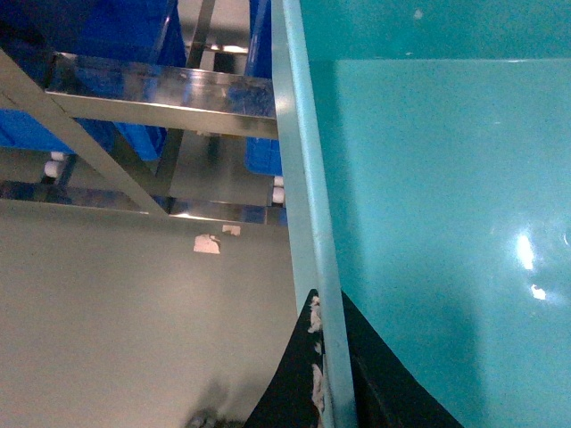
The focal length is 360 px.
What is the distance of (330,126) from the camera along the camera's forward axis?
18.3 centimetres

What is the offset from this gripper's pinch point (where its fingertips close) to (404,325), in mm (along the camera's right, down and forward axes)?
(43, 25, 65)

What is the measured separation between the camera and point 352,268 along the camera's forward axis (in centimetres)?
16.9

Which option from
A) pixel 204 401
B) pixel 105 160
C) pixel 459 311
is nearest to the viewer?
pixel 459 311

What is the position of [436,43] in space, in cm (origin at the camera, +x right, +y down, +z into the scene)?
(7.6, -9.3, 18.6)

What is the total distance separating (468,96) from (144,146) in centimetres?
57.2

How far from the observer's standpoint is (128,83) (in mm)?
282

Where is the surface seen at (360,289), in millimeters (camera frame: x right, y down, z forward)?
(32, 31, 167)

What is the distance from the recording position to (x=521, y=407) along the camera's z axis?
16.3cm

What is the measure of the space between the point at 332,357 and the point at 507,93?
193mm

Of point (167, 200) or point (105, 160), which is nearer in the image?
point (105, 160)

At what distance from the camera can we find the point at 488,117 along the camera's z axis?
19.2 cm

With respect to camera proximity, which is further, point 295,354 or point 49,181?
point 49,181

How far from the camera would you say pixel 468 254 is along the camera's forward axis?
175 mm

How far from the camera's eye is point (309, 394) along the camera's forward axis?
6.4cm

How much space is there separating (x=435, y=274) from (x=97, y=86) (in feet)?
0.909

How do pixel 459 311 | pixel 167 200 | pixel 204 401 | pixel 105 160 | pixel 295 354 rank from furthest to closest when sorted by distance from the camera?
1. pixel 204 401
2. pixel 167 200
3. pixel 105 160
4. pixel 459 311
5. pixel 295 354

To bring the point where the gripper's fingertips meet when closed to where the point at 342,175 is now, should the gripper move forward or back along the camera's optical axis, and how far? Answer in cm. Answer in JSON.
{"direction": "forward", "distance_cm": 7.8}

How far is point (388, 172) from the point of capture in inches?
7.11

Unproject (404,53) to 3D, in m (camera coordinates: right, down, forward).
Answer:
(0.060, -0.089, 0.190)

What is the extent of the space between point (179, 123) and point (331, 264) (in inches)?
10.12

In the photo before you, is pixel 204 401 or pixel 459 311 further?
pixel 204 401

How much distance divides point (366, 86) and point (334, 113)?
0.079ft

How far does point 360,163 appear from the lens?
0.180m

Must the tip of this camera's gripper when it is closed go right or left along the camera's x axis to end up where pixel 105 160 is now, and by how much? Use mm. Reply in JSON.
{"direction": "left", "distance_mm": 223}

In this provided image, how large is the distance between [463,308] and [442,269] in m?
0.020

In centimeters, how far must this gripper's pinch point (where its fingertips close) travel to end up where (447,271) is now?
9.8
